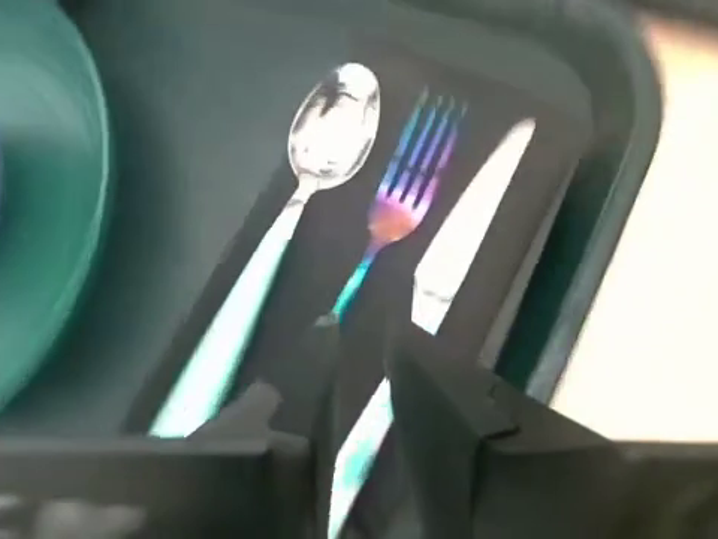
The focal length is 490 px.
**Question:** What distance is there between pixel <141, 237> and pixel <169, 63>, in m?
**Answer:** It comes to 0.099 metres.

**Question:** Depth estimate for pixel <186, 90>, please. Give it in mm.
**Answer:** Maybe 251 millimetres.

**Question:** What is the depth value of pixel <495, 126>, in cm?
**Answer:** Roughly 22.0 centimetres from the viewpoint.

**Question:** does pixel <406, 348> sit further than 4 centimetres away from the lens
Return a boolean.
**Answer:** true

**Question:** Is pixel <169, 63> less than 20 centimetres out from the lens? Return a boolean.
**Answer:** false

